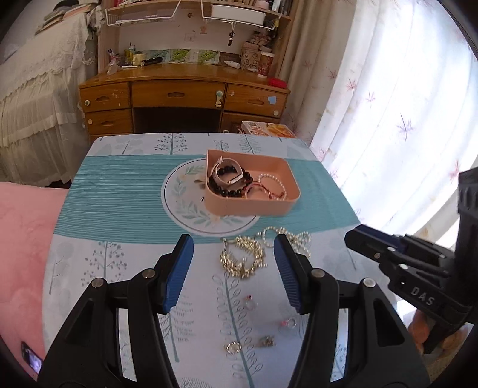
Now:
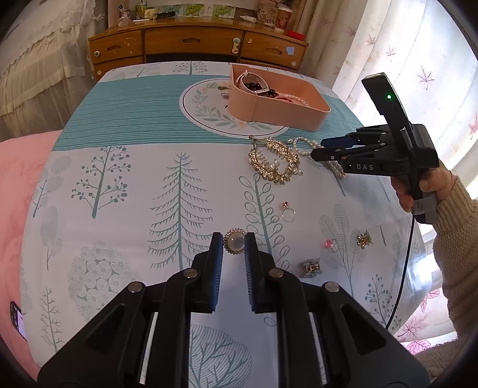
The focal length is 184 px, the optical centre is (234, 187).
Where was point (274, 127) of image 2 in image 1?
[245, 219]
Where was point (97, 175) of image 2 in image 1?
[100, 269]
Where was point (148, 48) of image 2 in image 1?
[135, 101]
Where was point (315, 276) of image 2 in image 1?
[271, 347]
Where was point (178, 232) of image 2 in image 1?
[169, 320]
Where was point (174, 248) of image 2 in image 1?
[167, 331]
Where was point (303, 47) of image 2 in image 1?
[285, 95]
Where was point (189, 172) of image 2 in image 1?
hidden
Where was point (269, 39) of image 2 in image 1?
[251, 90]
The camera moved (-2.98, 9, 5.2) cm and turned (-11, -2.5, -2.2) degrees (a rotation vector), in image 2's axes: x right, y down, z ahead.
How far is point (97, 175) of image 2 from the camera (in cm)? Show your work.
Match in image 1: (100, 269)
Lens distortion: too large to triangulate
Depth ≈ 17.9 cm
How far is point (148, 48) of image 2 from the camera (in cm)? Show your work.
Match in image 1: (135, 101)
Lens distortion: too large to triangulate
Depth ≈ 64.9 cm
